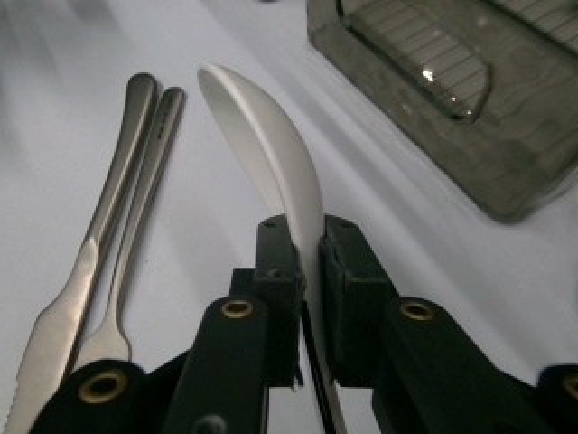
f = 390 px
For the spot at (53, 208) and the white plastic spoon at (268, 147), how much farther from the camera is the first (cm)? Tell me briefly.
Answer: Estimated 8.1 cm.
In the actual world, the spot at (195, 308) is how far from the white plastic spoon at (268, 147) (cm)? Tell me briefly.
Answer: Just about 8.4 cm.
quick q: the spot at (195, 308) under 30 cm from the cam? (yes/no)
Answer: Yes.
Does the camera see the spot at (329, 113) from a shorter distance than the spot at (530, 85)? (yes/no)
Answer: No.
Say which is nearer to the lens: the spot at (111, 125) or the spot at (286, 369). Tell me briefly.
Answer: The closer one is the spot at (286, 369).
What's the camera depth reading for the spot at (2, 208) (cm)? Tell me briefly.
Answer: It's roughly 18.8 cm from the lens.
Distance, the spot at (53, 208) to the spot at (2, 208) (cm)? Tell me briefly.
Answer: Somewhere around 2.8 cm.
